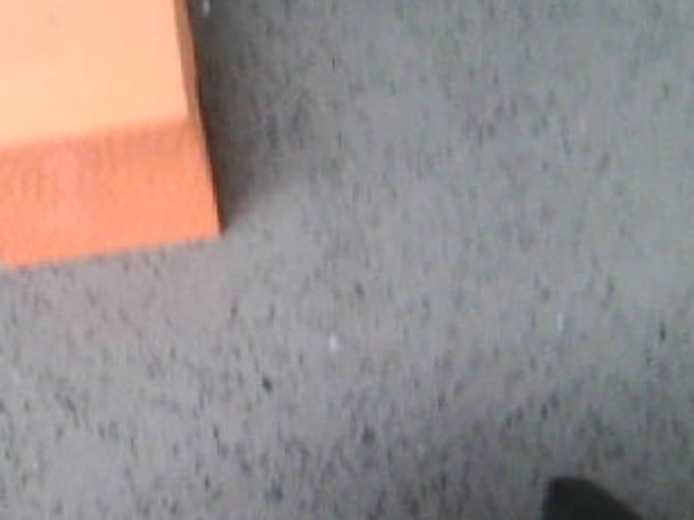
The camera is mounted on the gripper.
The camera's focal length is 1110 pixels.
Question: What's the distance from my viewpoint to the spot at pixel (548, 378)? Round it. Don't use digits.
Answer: Twenty-eight centimetres

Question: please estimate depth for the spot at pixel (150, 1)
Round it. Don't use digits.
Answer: Twenty-five centimetres

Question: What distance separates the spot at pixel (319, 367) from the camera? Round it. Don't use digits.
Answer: Twenty-eight centimetres

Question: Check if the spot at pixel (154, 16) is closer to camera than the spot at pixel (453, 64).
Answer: Yes

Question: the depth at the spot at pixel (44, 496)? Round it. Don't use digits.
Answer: Twenty-six centimetres

